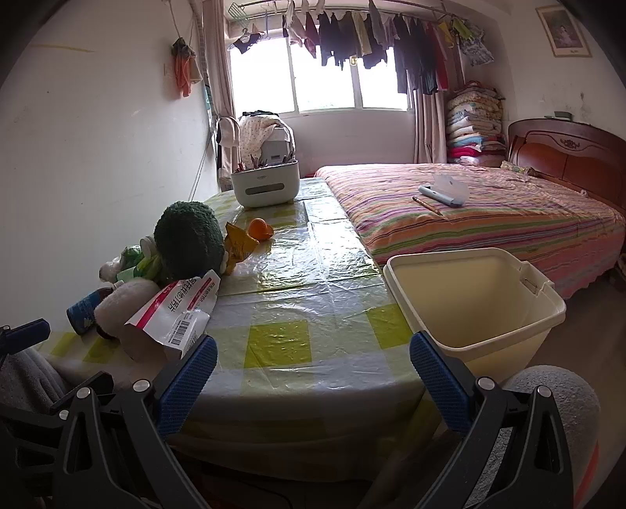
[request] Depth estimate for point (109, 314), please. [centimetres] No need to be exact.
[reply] 19 cm
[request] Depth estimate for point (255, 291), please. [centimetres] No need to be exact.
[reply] 29 cm
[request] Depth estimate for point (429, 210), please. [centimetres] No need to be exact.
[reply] 49 cm
